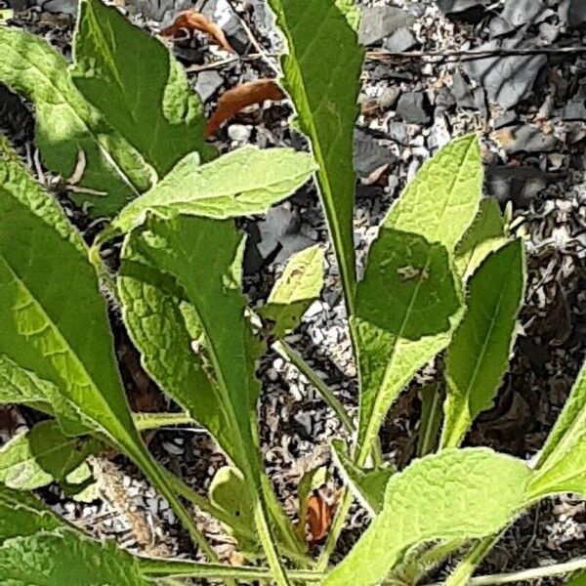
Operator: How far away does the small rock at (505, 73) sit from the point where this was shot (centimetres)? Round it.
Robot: Estimated at 57 centimetres.
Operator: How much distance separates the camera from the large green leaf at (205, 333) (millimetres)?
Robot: The depth is 465 millimetres.
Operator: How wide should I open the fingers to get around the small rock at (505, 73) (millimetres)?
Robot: Around 20 millimetres across.
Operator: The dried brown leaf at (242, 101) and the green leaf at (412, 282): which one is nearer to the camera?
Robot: The green leaf.
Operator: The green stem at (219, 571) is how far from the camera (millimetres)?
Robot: Roughly 463 millimetres from the viewpoint.
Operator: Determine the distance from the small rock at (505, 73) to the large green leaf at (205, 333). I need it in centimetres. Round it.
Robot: ~15 centimetres
